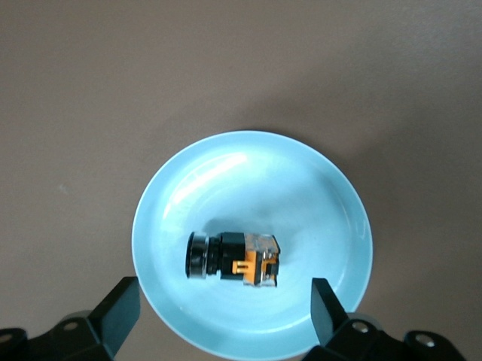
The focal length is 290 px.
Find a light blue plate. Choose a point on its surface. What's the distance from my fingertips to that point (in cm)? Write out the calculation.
Where the fingertips would meet: pixel (225, 293), depth ~ 16.4 cm
Light blue plate: pixel (257, 182), depth ~ 22.7 cm
Ahead = object depth - fingertip depth = 22.7 - 16.4 = 6.3 cm
Right of the fingertips ~ 2.1 cm
Down from the fingertips ~ -6.3 cm
Distance = sqrt(ahead**2 + right**2 + down**2) = sqrt(6.3**2 + 2.1**2 + (-6.3)**2) = 9.2 cm
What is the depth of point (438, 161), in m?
0.219
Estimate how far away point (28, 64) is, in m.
0.241
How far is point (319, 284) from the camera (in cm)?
14.0
